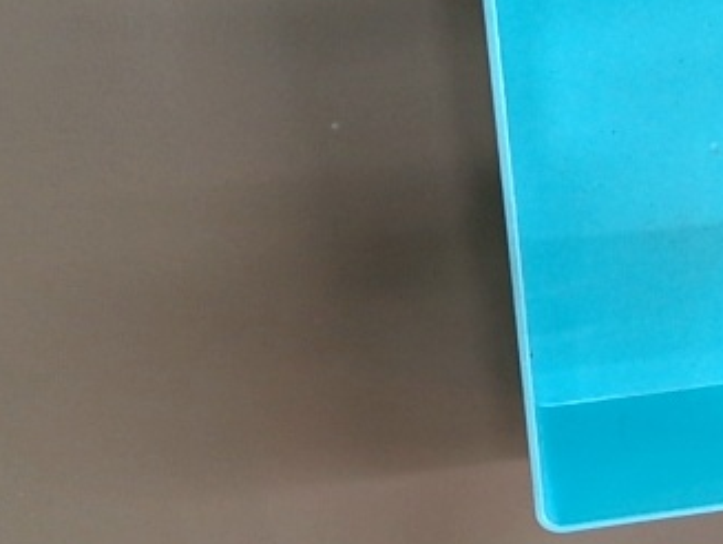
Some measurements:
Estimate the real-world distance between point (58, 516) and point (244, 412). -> Estimated: 15.2 cm.
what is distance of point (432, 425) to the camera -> I'd estimate 52.5 cm.
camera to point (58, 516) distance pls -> That's 56.5 cm.
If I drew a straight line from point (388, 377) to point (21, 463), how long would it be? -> Close to 24.1 cm.
